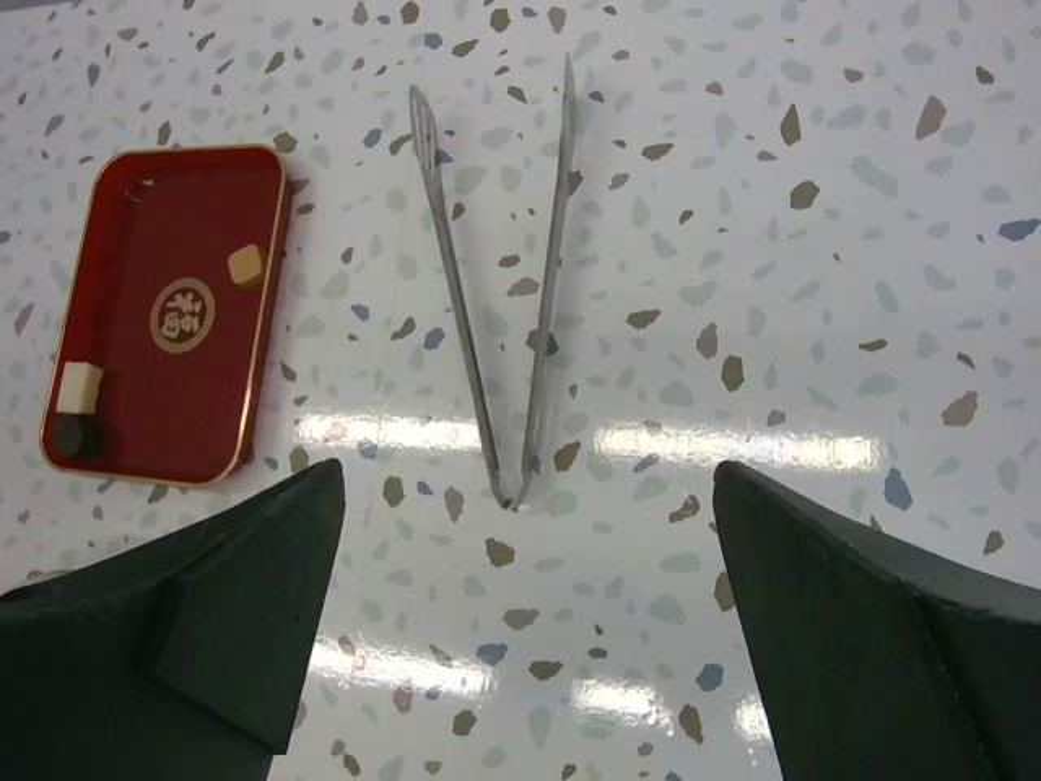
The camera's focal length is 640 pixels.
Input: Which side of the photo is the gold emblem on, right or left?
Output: left
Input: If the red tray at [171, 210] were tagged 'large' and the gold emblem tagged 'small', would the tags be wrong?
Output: no
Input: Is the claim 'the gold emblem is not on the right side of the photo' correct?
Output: yes
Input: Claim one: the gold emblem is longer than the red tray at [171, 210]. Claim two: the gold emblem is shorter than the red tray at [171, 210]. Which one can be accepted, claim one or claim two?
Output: claim two
